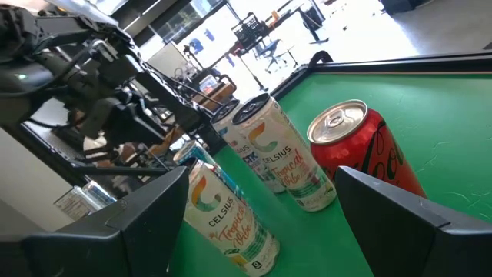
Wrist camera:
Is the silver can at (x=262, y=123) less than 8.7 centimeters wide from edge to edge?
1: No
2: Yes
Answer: 2
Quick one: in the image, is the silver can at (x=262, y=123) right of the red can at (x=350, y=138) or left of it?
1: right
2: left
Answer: 2
